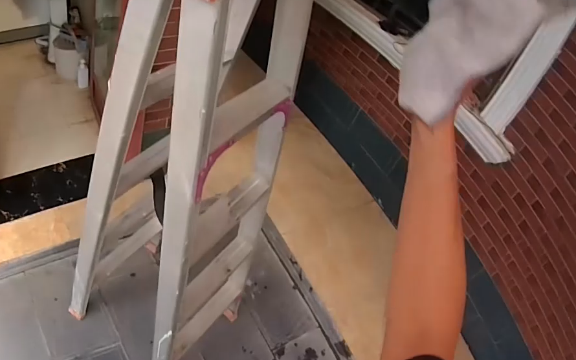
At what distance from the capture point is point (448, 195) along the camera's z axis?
373 mm

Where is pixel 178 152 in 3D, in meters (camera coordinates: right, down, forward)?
(-0.176, -0.047, 0.631)

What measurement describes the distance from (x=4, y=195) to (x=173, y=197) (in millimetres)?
1390

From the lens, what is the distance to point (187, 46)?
53.2 cm

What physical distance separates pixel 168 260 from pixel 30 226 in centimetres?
115.3

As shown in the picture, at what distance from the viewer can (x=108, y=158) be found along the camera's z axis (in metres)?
0.745

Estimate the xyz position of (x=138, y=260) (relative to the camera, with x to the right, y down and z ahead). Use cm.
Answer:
(-63.5, 34.1, 158.4)

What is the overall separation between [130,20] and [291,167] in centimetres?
173.3

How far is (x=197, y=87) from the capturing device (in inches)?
22.00

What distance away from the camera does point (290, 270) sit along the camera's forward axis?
1.887 metres

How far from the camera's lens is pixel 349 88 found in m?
2.421

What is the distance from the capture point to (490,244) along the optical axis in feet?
6.225

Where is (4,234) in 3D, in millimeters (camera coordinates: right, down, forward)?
(-1266, 211, 1443)

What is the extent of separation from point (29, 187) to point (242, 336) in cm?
123.8

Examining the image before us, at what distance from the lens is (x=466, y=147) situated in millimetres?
1851

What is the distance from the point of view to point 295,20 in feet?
2.477
